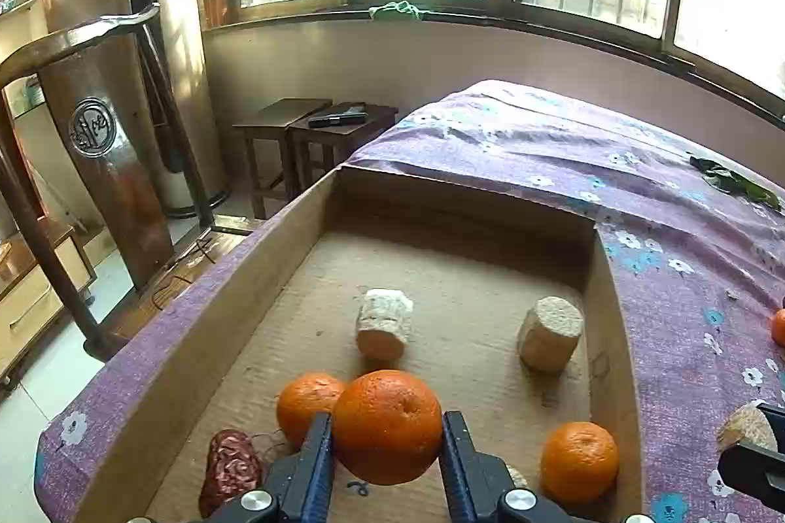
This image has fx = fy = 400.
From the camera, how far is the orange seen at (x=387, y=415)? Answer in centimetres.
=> ~10.5 cm
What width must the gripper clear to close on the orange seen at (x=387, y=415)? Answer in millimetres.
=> ~30 mm
